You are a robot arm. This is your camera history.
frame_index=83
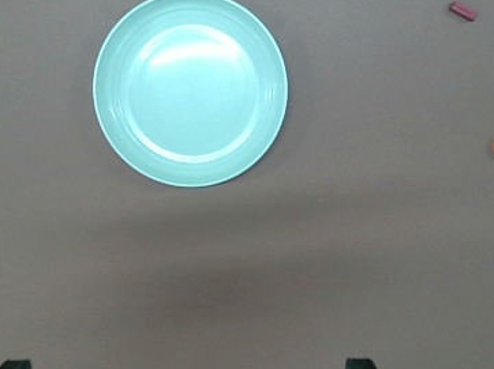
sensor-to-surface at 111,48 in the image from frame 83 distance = 527 mm
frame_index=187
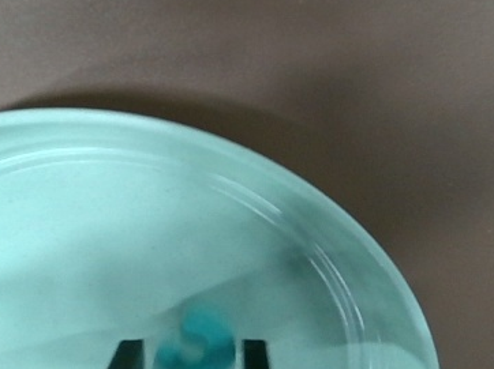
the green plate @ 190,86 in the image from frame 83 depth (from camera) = 548 mm
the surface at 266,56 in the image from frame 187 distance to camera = 138 mm
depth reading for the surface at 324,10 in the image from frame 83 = 544 mm
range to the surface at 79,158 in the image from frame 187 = 133 mm
